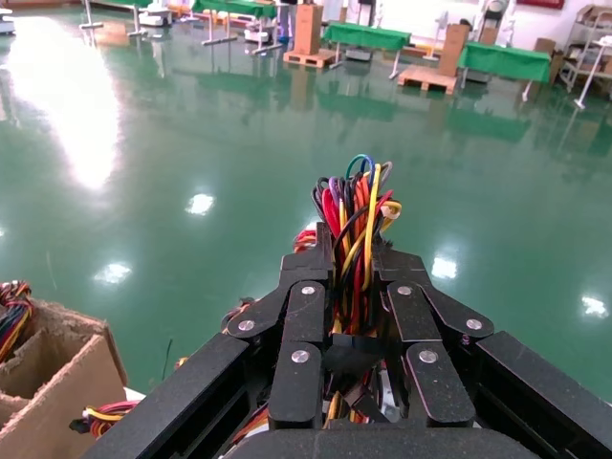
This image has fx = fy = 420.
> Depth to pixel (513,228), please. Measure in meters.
2.71
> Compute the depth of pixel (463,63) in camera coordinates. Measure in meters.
5.16
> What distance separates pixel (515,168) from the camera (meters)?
3.55
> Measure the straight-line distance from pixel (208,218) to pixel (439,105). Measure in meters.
3.59
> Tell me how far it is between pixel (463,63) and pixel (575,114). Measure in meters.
1.62
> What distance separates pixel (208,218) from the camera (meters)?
2.44
